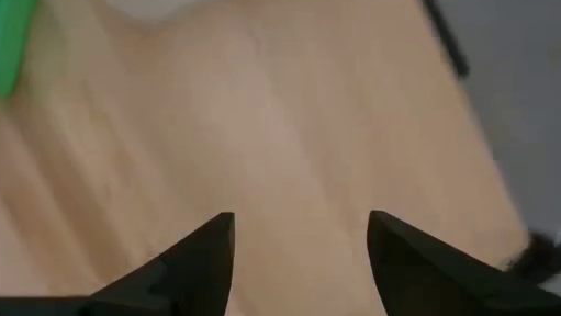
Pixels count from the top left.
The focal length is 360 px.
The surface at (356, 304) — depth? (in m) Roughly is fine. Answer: 0.40
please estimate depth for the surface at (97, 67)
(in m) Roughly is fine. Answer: 0.35
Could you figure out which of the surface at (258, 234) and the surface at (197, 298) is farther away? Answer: surface at (258, 234)
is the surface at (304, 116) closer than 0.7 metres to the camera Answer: yes
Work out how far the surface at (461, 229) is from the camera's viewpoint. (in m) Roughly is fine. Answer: 0.42
